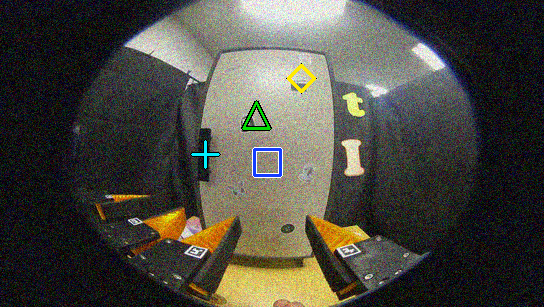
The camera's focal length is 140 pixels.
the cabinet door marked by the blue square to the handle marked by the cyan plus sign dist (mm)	157
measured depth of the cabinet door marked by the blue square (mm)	330
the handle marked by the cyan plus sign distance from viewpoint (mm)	302
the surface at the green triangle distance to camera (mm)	325
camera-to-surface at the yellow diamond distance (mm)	316
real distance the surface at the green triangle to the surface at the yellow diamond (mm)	181
